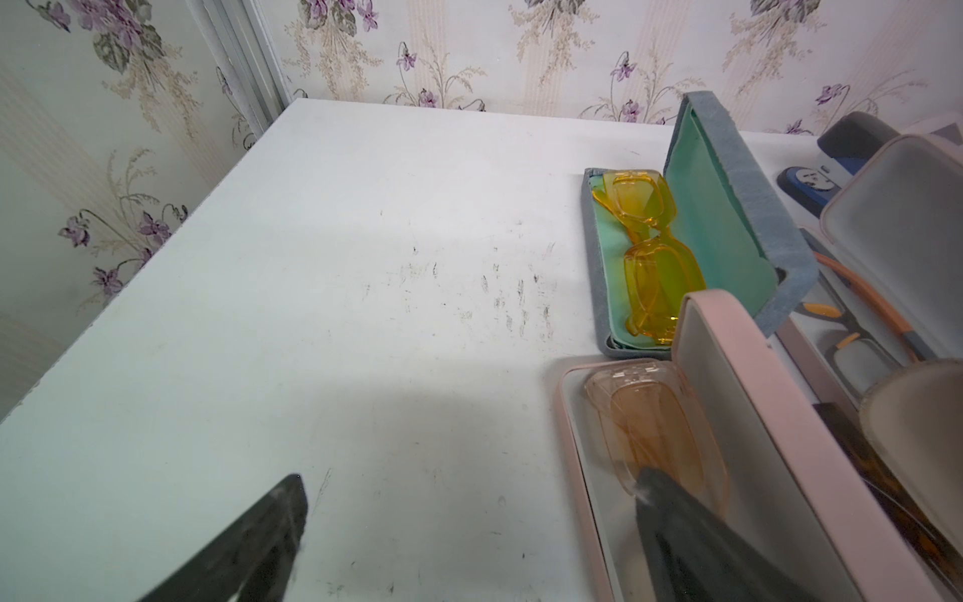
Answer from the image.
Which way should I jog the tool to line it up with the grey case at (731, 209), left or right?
right
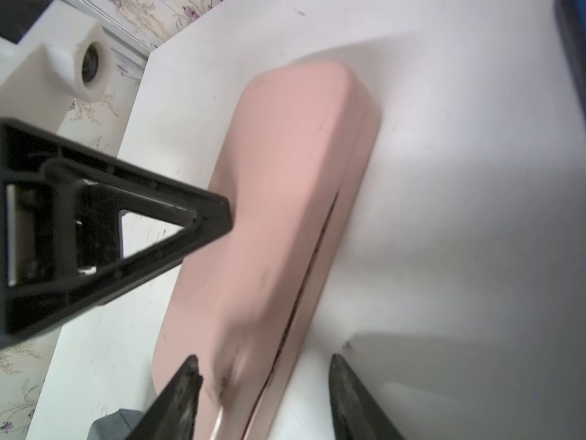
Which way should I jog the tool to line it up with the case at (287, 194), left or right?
right
